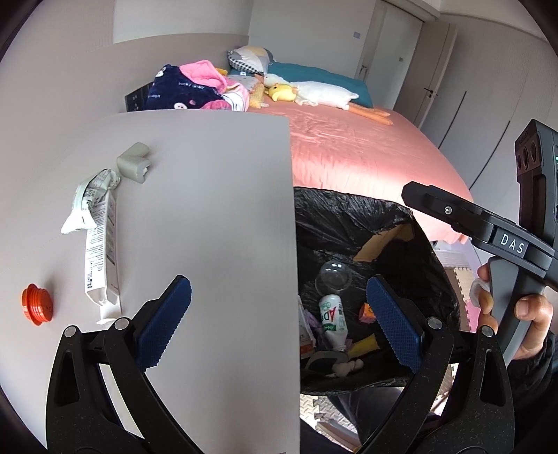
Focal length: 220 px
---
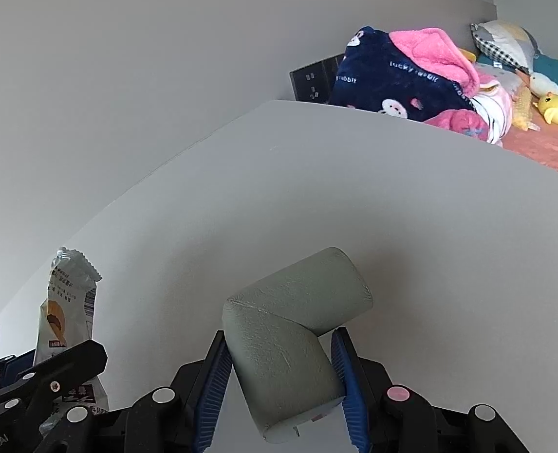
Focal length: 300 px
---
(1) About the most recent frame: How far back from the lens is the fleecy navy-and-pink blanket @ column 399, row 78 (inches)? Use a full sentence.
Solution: The photo places the fleecy navy-and-pink blanket @ column 399, row 78 at a depth of 16.7 inches.
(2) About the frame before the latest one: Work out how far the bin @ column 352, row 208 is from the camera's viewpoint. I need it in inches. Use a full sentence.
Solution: Measured from the camera, the bin @ column 352, row 208 is 18.0 inches away.
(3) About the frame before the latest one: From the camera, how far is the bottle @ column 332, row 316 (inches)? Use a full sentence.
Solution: The distance between the lens and the bottle @ column 332, row 316 is 17.1 inches.
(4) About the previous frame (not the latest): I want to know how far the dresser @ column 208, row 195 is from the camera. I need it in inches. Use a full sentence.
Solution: The photo places the dresser @ column 208, row 195 at a depth of 10.5 inches.
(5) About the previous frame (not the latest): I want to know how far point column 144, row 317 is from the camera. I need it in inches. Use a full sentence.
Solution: Relative to the camera, point column 144, row 317 sits at a depth of 2.7 inches.
